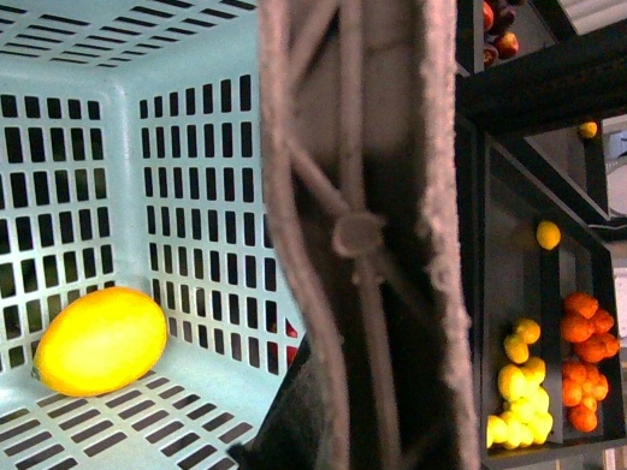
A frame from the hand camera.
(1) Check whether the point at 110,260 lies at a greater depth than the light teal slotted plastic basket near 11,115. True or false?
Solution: True
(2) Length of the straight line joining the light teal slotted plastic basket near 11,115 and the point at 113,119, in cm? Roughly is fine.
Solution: 6 cm
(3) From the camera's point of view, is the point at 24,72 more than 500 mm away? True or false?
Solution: False
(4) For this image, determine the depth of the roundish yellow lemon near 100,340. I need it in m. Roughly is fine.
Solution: 0.29 m
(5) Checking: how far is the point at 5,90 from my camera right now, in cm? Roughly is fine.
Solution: 26 cm
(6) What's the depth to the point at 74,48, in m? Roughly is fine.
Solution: 0.25 m
